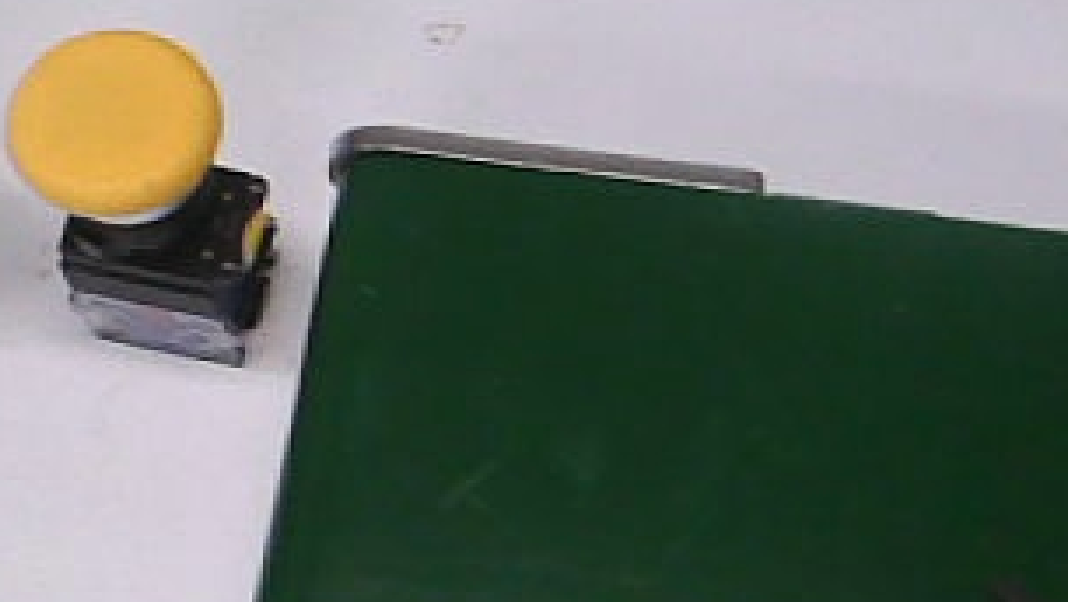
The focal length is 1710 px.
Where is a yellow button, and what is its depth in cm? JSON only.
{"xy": [117, 110], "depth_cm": 31.6}
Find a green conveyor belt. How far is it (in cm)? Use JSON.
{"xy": [670, 474], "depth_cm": 29.7}
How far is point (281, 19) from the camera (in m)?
0.416
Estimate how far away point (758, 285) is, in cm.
31.2
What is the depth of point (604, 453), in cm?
29.7
